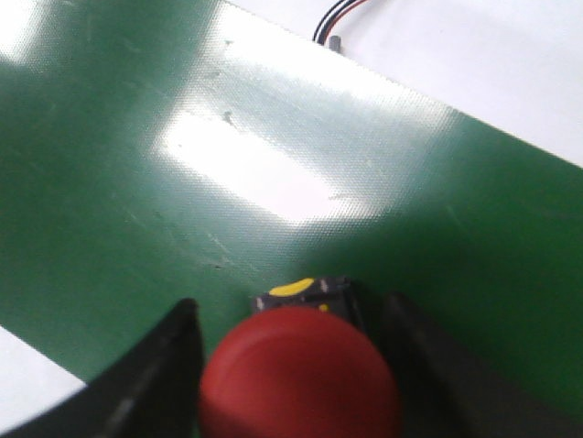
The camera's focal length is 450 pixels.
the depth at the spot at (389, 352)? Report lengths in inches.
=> The camera is 4.6 inches from the spot at (389, 352).
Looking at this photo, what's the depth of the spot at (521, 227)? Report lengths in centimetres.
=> Roughly 14.8 centimetres.
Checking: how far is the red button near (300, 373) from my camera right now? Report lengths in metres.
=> The red button near (300, 373) sits about 0.085 metres away.
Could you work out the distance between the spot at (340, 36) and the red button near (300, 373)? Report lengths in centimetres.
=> About 19.6 centimetres apart.
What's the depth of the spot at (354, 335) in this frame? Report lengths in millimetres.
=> 93 millimetres or so.
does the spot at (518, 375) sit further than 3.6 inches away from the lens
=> Yes.
